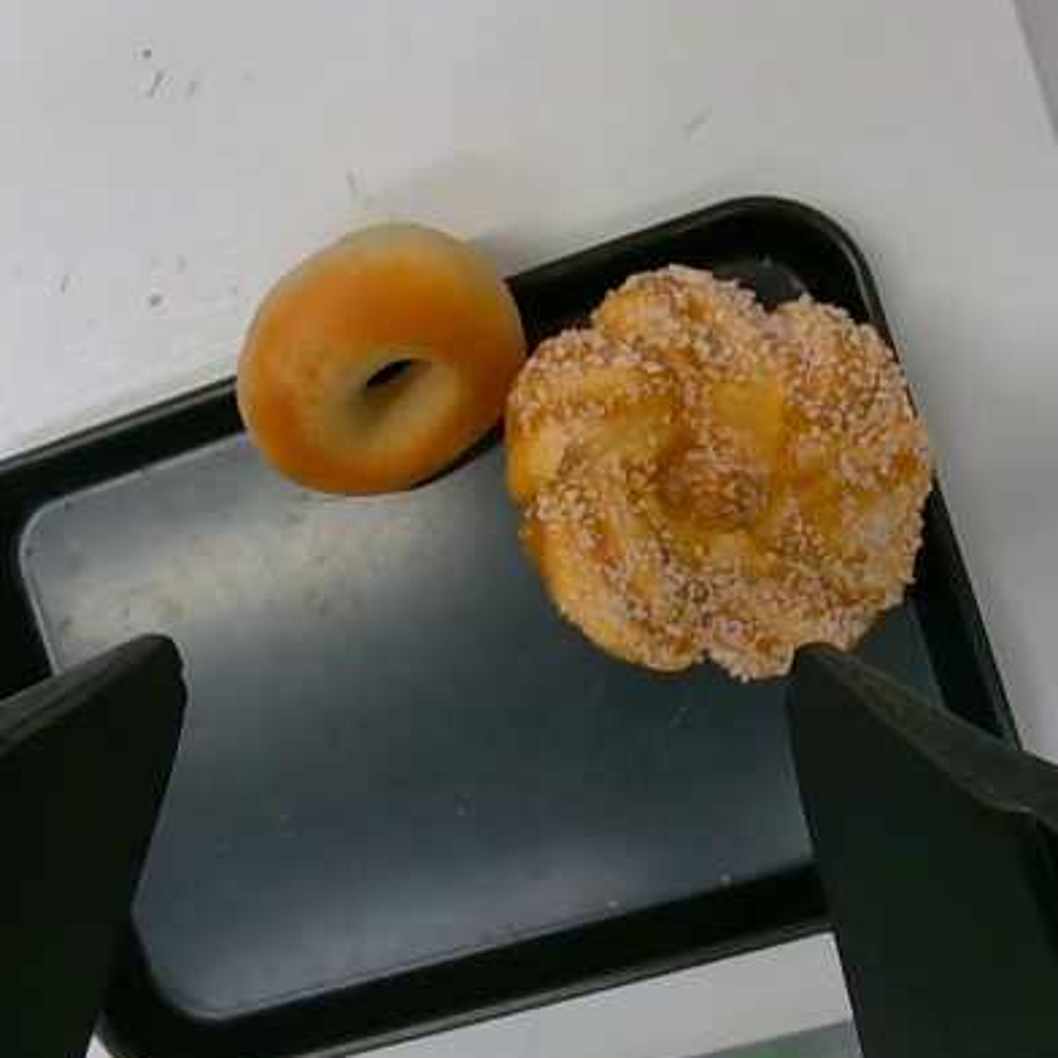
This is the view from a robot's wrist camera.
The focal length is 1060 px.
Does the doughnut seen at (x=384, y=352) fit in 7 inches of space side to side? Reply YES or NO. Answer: YES
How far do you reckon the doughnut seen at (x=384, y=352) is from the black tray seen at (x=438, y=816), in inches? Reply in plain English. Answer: My estimate is 6.8 inches.
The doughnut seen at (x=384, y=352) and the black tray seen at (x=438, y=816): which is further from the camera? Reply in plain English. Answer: The black tray, it's more distant.
